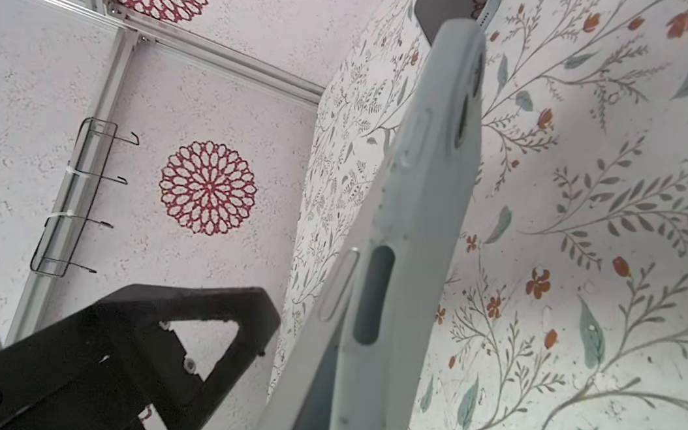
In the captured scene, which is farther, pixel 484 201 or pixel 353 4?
pixel 353 4

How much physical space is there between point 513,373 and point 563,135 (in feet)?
0.417

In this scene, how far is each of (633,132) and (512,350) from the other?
4.77 inches

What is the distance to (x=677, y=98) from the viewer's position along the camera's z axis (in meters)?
0.187

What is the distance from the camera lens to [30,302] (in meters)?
0.657

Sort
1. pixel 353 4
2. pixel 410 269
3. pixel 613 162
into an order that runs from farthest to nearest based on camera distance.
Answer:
pixel 353 4, pixel 613 162, pixel 410 269

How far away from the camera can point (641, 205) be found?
19.0 cm

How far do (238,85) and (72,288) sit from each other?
0.456m

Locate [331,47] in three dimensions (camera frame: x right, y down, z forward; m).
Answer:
(-0.022, -0.289, 0.814)

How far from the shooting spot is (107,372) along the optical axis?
0.568 feet

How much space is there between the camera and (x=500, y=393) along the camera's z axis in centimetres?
24.0

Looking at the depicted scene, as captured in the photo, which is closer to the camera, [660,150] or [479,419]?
[660,150]

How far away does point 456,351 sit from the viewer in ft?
0.936

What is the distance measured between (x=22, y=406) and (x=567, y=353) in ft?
0.727

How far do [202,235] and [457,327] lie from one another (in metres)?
0.606

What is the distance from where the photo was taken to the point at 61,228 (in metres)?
0.694

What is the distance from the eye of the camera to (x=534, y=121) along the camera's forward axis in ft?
0.885

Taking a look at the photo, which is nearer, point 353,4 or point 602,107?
point 602,107

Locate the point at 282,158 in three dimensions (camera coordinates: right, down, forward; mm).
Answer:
(-123, -107, 890)

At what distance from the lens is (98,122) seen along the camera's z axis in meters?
0.750

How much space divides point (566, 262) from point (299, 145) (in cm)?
73.7

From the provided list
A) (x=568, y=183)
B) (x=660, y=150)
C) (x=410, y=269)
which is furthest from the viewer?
(x=568, y=183)

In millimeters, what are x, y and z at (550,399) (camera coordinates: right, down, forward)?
(101, 84, 209)
